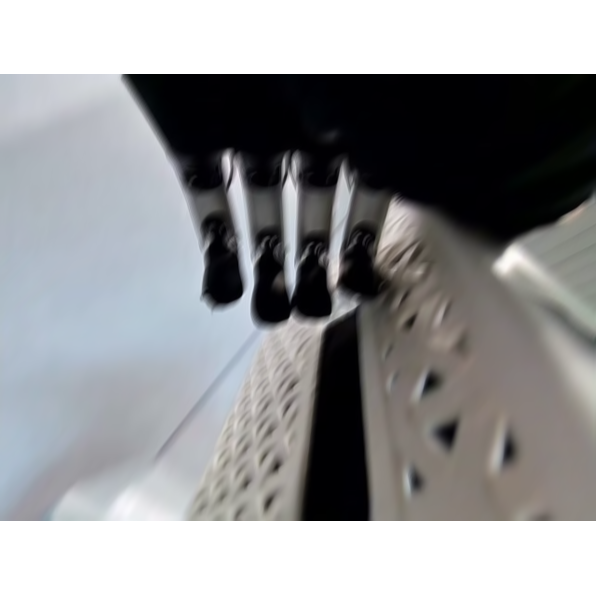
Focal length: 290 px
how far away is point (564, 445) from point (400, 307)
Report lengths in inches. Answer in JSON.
{"answer_in": 1.6}

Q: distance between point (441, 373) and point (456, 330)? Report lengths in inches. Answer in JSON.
{"answer_in": 0.3}

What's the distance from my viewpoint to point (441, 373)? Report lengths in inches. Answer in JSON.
{"answer_in": 2.0}

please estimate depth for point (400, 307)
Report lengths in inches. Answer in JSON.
{"answer_in": 2.5}

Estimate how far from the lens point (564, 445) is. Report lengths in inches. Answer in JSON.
{"answer_in": 2.2}

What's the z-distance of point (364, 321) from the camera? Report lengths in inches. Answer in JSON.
{"answer_in": 2.8}

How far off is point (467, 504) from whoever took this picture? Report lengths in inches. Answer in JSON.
{"answer_in": 2.3}

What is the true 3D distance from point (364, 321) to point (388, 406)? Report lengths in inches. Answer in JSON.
{"answer_in": 0.9}

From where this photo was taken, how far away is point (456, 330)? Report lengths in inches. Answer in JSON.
{"answer_in": 2.1}

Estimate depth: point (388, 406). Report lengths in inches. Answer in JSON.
{"answer_in": 2.1}

